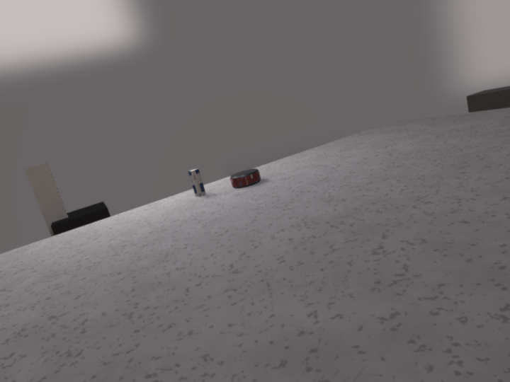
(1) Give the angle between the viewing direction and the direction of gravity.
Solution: 78 deg.
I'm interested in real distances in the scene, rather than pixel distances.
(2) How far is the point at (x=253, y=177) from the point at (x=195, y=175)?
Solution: 170 millimeters.
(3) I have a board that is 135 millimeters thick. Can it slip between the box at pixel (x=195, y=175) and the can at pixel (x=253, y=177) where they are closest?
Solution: No.
